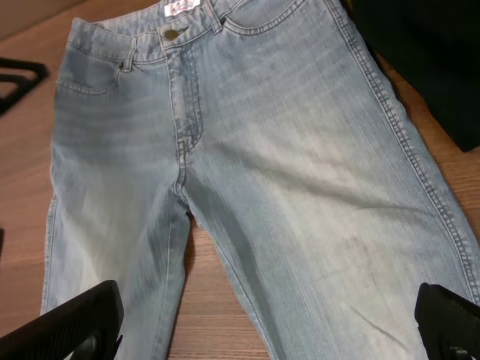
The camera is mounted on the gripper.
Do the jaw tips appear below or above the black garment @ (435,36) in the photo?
below
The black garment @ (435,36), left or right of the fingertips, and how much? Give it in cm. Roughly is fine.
14 cm right
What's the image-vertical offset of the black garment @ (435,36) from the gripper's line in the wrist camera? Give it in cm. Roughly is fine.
7 cm up
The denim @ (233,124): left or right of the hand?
left
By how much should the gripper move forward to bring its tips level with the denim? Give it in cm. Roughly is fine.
30 cm
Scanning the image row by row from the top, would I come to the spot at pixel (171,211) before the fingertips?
yes
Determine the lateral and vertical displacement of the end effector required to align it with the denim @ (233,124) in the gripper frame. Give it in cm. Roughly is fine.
5 cm left, 3 cm down
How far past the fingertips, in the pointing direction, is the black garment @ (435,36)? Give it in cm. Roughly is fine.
24 cm
